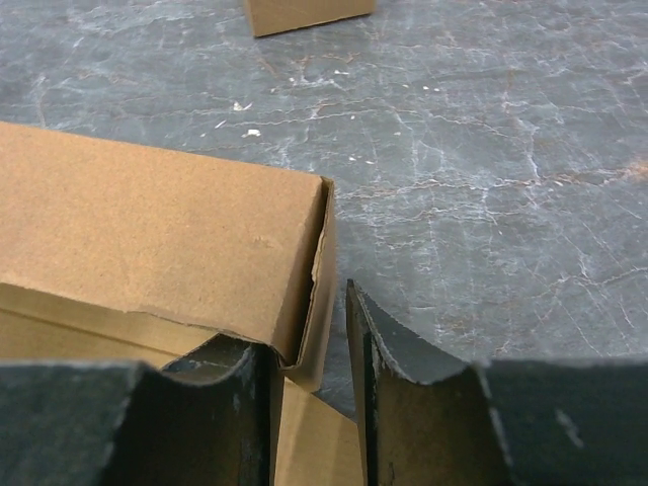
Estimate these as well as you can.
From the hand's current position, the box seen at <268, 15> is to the left.
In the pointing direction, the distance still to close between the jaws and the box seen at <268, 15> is 21.4 centimeters.
